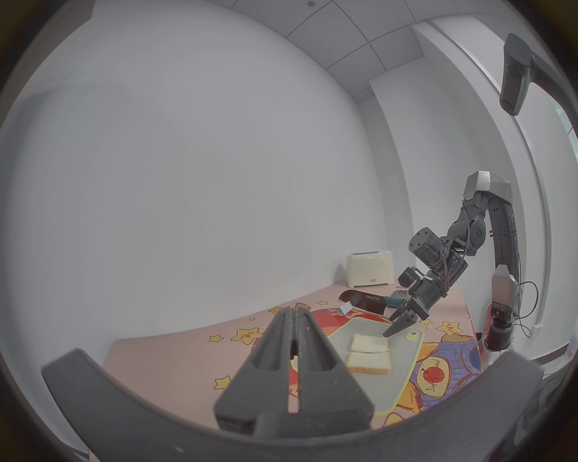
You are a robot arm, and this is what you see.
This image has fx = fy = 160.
How do pixel <343, 117> and pixel <272, 307> compare, which is closer to the camera?

pixel <272, 307>

If I'm looking through this camera, how far away is pixel <340, 141>, in inches?

42.4 in

Estimate the real-world distance between pixel <400, 154> and pixel <340, 141>. I need it in inches.

29.0 in

Is the separation between pixel <248, 269> and the camera under 10 in? Answer yes or no.

no

